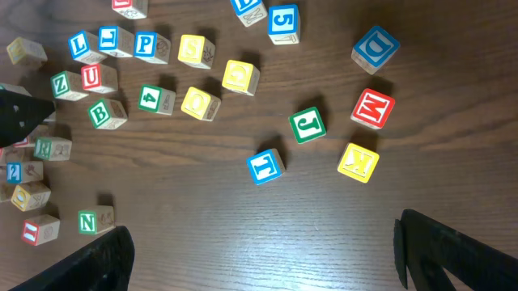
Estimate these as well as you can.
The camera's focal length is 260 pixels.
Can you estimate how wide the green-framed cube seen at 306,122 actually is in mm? 29
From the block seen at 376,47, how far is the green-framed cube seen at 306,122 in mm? 96
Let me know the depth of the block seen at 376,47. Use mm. 246
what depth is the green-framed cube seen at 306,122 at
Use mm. 264
